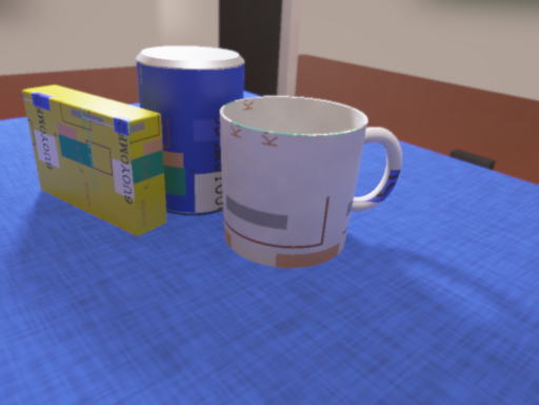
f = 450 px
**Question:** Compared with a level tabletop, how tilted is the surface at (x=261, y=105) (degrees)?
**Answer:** 89

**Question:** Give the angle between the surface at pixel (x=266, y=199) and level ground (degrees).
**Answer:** 88

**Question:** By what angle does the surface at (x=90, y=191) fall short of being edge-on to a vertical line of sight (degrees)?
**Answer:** 0

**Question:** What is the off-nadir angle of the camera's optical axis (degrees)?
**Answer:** 64

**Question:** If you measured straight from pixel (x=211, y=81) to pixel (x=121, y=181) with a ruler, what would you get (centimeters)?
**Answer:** 8.6

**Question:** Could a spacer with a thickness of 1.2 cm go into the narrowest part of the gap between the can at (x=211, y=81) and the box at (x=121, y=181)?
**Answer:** nope

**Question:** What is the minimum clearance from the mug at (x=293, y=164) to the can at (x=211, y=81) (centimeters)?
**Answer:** 0.7

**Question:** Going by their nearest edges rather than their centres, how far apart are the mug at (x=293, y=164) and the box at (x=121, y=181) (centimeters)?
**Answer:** 3.9

